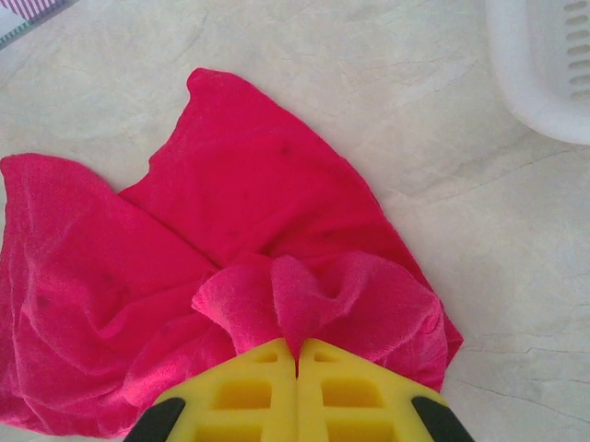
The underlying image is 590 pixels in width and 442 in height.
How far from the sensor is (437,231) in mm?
243

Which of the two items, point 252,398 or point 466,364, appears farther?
point 466,364

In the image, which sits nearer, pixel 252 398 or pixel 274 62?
pixel 252 398

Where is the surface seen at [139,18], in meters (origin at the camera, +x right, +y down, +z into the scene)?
(-0.173, -0.234, 0.412)

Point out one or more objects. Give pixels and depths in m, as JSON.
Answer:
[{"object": "t-shirt", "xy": [240, 184], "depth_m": 0.308}]

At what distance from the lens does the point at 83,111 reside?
435 mm

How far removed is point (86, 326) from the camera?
0.337 m

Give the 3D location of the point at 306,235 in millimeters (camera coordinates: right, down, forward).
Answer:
(12, 10, 275)

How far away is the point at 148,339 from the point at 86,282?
0.306 ft

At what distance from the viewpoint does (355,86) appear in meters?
0.283

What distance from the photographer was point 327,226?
0.876ft

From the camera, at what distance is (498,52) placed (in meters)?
0.145

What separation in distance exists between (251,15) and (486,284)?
306 millimetres

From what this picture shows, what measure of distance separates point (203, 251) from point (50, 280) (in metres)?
0.168

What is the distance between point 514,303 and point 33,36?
660 mm

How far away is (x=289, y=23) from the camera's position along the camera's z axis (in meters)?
0.319

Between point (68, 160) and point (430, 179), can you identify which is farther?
point (68, 160)

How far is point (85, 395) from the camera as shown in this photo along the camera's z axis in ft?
1.088
